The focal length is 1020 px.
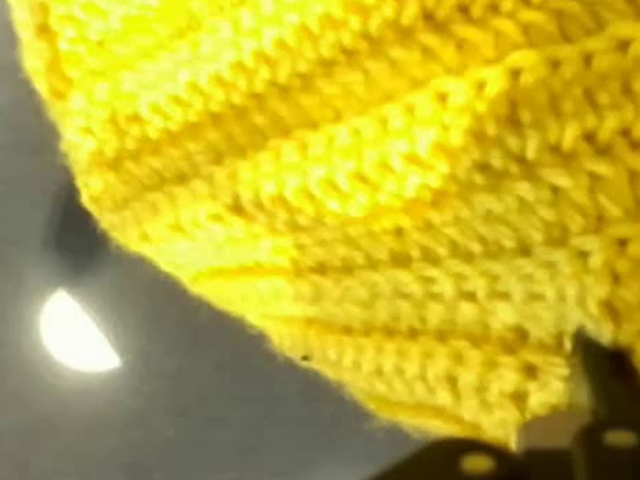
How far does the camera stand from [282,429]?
324 mm

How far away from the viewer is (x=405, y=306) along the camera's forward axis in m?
0.16

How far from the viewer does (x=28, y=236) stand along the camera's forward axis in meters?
0.29

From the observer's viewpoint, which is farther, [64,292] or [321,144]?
[64,292]

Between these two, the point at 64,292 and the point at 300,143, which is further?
the point at 64,292

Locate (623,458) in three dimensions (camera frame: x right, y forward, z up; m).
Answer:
(0.036, 0.118, -0.026)

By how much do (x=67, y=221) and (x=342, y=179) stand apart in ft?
0.49

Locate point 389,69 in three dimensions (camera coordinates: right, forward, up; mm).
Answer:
(11, 153, 25)

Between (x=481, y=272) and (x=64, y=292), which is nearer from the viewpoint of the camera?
(x=481, y=272)

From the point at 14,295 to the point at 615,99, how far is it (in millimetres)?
201

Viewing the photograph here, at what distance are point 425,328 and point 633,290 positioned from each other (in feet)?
0.11

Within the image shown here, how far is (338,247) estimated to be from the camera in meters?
0.16

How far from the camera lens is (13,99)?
28.0 centimetres

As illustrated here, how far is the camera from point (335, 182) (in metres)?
0.16

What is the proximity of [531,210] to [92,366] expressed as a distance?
0.626 feet

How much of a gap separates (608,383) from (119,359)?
0.19 metres

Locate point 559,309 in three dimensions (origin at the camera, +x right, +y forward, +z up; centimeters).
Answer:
(3.6, 15.0, -1.0)

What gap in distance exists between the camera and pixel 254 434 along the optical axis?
1.061 ft

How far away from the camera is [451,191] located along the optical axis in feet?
0.50

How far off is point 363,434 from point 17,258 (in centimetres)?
11.7

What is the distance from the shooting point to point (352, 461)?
0.33 m
